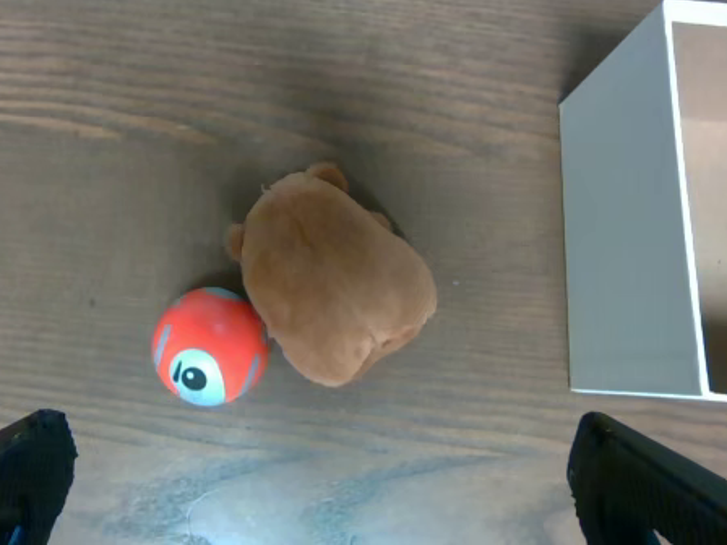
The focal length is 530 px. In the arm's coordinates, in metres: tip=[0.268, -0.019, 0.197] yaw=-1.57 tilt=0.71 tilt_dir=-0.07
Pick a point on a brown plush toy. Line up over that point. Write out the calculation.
Brown plush toy: pixel (339, 287)
Where the gripper would land: (288, 406)
Offset right in the image ≈ 0.019 m
Offset up in the image ≈ 0.051 m
Image right, in the arm's axes = (cos(yaw), sin(yaw)) = (cos(-1.57), sin(-1.57)) = (0.001, -1.000)
Image up, in the arm's axes = (-sin(yaw), cos(yaw)) = (1.000, 0.001)
Move = offset right × image right + offset up × image up = 0.019 × (0.001, -1.000) + 0.051 × (1.000, 0.001) = (0.051, -0.019) m
Target = tip + move = (0.268, -0.019) + (0.051, -0.019) = (0.319, -0.038) m
Distance to move = √(0.051² + (-0.019)²) = 0.054 m
Already lined up (within 0.02 m)? 0.054 ≥ 0.02, so no
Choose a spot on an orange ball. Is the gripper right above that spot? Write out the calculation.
Orange ball: pixel (210, 331)
Where the gripper would land: (288, 406)
Offset right in the image ≈ -0.039 m
Offset up in the image ≈ 0.035 m
Image right, in the arm's axes = (cos(yaw), sin(yaw)) = (cos(-1.57), sin(-1.57)) = (0.001, -1.000)
Image up, in the arm's axes = (-sin(yaw), cos(yaw)) = (1.000, 0.001)
Move = offset right × image right + offset up × image up = -0.039 × (0.001, -1.000) + 0.035 × (1.000, 0.001) = (0.035, 0.039) m
Target = tip + move = (0.268, -0.019) + (0.035, 0.039) = (0.303, 0.020) m
Distance to move = √(0.035² + 0.039²) = 0.052 m
Lined up (within 0.02 m)? 0.052 ≥ 0.02, so no
